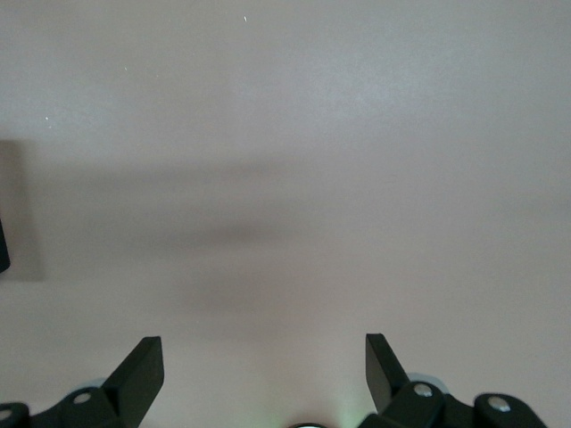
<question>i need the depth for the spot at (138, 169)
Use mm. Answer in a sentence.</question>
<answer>In this image, the depth of the spot at (138, 169) is roughly 565 millimetres.</answer>
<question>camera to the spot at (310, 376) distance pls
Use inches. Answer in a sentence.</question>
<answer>The spot at (310, 376) appears at a camera distance of 25.7 inches.</answer>
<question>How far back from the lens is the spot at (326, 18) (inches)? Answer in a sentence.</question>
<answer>The distance between the lens and the spot at (326, 18) is 19.5 inches.</answer>
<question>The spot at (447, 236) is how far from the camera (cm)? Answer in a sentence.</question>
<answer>The z-distance from the camera to the spot at (447, 236) is 57.0 centimetres.</answer>
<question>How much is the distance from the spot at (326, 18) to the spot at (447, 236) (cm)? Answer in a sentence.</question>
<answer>The distance from the spot at (326, 18) to the spot at (447, 236) is 39.0 centimetres.</answer>
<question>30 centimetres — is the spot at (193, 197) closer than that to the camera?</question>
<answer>nope</answer>
